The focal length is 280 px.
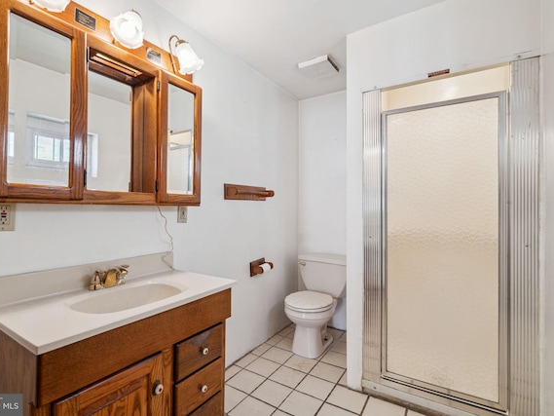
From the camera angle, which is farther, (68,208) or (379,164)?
(379,164)

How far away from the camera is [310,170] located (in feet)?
9.89

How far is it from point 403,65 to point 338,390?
82.4 inches

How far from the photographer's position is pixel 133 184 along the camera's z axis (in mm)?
1457

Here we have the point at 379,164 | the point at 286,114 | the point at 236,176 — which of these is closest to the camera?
the point at 379,164

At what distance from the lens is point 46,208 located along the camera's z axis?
3.75 feet

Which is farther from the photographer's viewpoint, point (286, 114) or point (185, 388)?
point (286, 114)

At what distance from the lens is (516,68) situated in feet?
4.89

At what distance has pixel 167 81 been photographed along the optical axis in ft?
4.99

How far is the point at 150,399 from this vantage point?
1.02 m

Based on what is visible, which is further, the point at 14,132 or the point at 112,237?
the point at 112,237

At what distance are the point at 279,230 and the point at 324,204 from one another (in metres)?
0.57

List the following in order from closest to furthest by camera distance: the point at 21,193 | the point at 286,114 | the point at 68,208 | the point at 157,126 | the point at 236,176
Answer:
the point at 21,193 < the point at 68,208 < the point at 157,126 < the point at 236,176 < the point at 286,114

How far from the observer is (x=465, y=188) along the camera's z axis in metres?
1.64

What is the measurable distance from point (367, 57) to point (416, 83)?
0.36m

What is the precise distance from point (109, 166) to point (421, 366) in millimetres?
2090

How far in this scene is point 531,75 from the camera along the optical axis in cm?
146

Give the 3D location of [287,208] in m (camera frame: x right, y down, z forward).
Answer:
(0.10, 0.01, 2.87)

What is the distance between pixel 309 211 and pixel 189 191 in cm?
162

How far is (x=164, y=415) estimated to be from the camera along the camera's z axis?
3.48 ft

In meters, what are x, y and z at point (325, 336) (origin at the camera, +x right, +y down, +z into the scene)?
(0.43, 1.14, 2.52)

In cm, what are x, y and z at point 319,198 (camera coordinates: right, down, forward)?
(44, -10, 296)

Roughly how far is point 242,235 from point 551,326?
5.86ft
